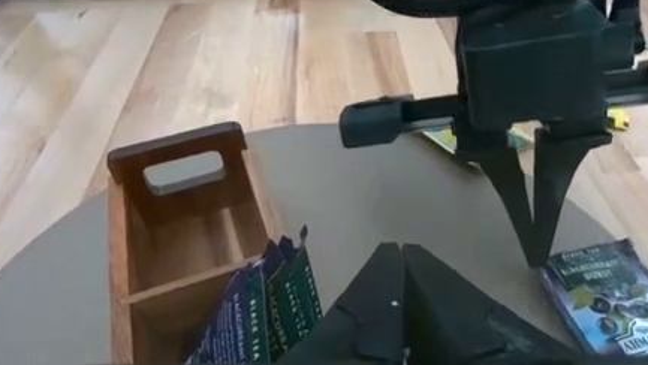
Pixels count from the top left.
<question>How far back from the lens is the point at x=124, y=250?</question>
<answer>22.9 cm</answer>
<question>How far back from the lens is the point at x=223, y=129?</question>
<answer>25.9 cm</answer>
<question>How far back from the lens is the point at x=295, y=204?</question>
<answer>30.5 cm</answer>
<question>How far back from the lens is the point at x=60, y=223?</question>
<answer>30.8 cm</answer>
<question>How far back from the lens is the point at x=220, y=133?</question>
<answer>25.8 cm</answer>
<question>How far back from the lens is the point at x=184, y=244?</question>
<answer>27.8 cm</answer>
